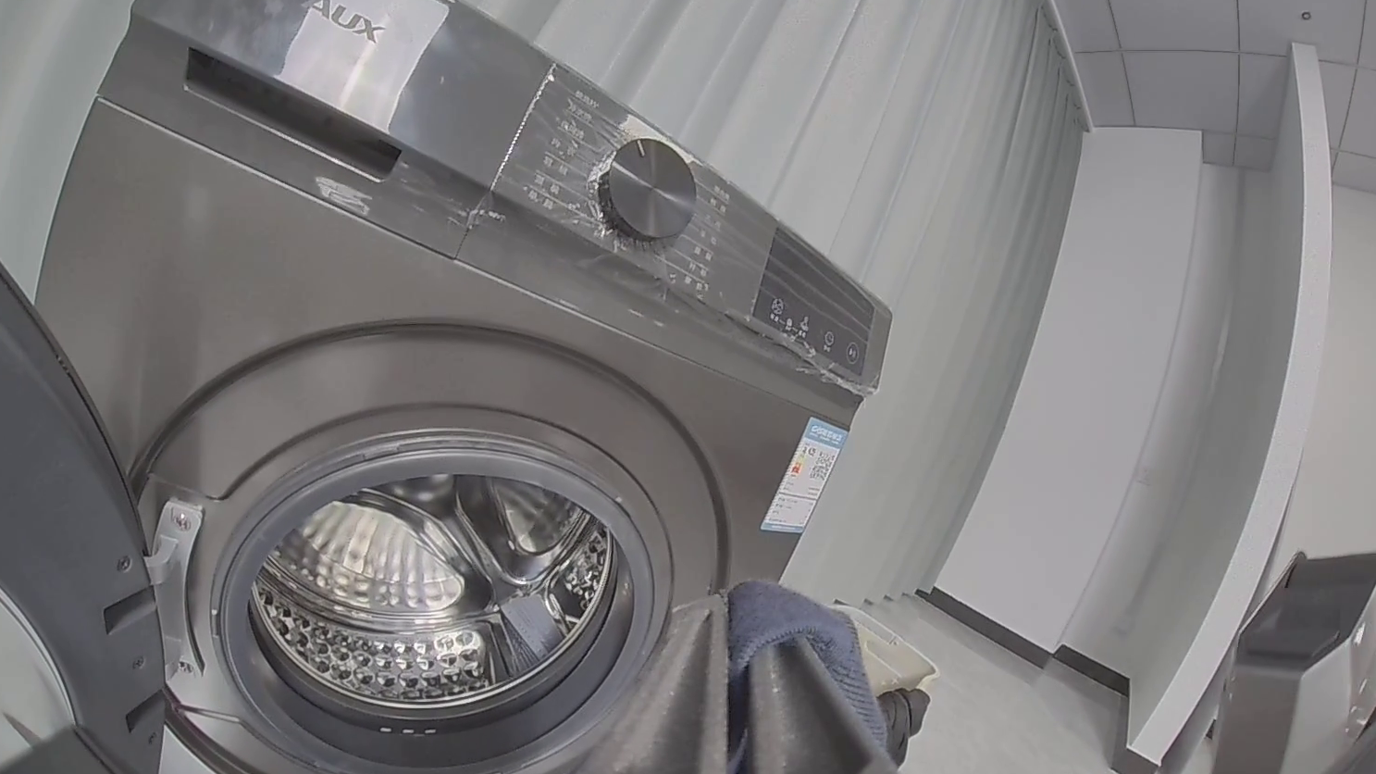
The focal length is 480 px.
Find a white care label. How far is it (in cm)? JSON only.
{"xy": [816, 452], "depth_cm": 43.9}
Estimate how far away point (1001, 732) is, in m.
1.14
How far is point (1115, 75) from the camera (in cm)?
199.5
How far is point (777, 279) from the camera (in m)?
0.36
